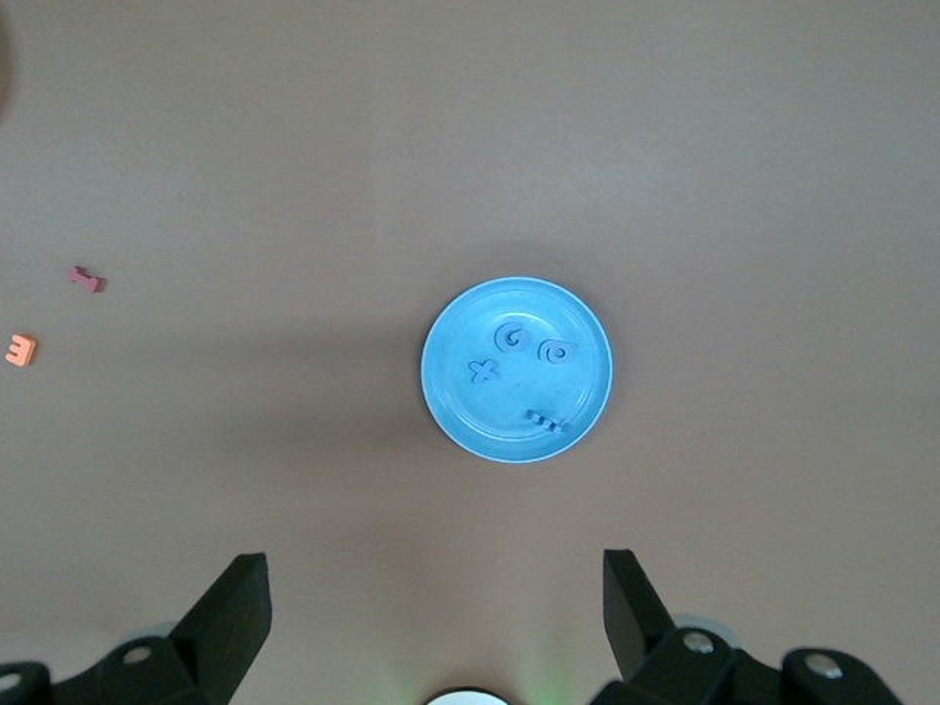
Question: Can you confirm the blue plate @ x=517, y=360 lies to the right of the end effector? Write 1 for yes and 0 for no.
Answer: 1

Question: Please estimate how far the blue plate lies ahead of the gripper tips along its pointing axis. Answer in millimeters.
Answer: 445 mm

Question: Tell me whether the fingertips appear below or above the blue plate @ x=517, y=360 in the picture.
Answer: Below

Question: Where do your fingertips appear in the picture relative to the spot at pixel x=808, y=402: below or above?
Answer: Below

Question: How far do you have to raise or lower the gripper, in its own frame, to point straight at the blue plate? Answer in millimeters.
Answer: Up by 2 mm

